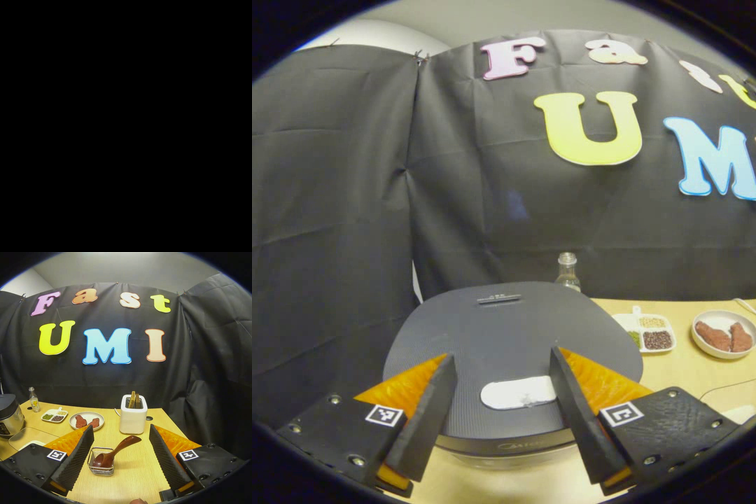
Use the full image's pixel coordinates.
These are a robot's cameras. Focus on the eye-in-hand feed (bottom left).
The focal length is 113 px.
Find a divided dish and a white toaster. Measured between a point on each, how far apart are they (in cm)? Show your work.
Divided dish: pixel (54, 416), depth ≈ 57.6 cm
White toaster: pixel (133, 416), depth ≈ 46.2 cm
Gap in the image plane ≈ 48.1 cm
Depth gap = 57.6 - 46.2 = 11.4 cm
Distance = sqrt(gap in the image plane^2 + depth gap^2) = sqrt(48.1^2 + 11.4^2) = 49.4 cm
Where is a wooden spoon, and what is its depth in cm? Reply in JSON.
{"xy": [115, 452], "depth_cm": 24.0}
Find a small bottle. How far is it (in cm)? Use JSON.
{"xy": [32, 399], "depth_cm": 56.4}
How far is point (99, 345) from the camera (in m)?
0.775
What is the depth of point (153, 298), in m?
0.756
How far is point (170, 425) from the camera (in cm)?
54.1
